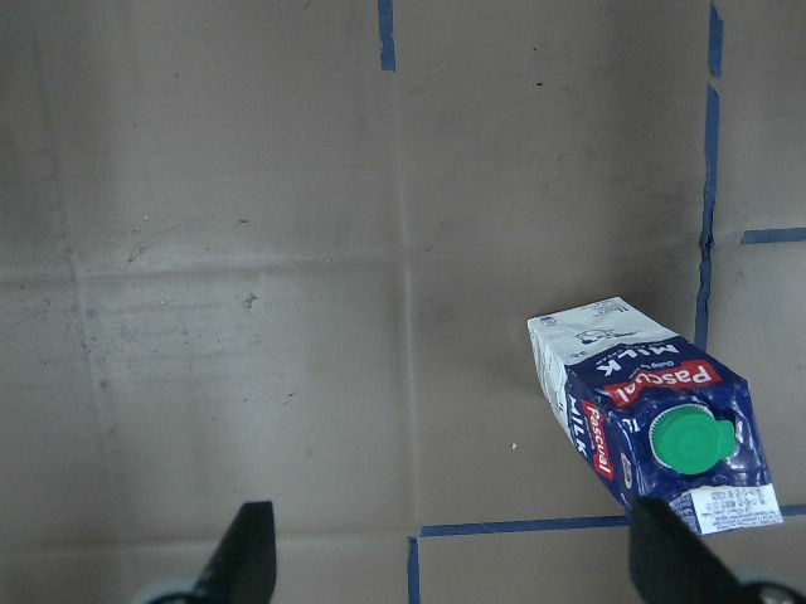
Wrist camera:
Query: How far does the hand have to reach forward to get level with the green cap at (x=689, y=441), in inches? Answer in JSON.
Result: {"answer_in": 4.5}
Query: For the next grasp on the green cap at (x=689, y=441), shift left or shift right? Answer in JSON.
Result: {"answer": "right"}
